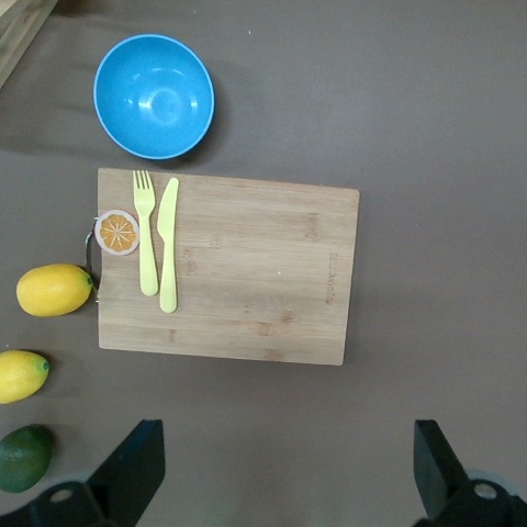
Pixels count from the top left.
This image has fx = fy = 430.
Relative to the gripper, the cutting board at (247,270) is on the left.
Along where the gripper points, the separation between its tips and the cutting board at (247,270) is 39 centimeters.
